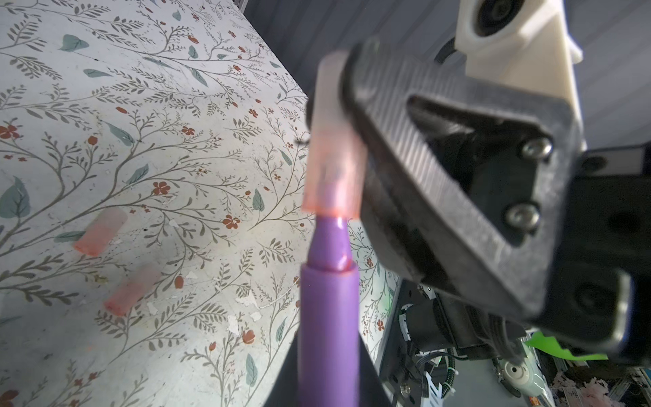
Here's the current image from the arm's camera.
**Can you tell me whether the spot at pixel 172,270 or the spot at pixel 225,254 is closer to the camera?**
The spot at pixel 172,270, by the look of it.

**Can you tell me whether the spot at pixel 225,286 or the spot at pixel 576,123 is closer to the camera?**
The spot at pixel 576,123, by the look of it.

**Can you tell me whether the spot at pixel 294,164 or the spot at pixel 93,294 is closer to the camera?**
The spot at pixel 93,294, by the look of it.

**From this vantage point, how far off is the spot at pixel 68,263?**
Somewhere near 16.7 cm.

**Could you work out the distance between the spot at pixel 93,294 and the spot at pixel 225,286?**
9.4 cm or so.

